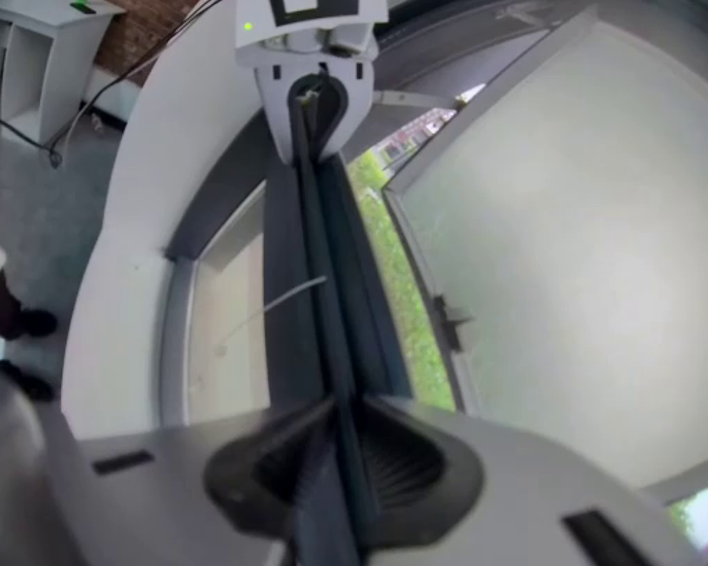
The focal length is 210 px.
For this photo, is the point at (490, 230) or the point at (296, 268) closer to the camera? the point at (296, 268)
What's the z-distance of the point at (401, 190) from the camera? roughly 55.5 centimeters
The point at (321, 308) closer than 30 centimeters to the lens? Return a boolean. true
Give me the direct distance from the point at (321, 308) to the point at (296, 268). roughly 3.7 centimeters
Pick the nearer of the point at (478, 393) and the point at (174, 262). the point at (478, 393)
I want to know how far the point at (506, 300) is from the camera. roughly 33.2 centimeters
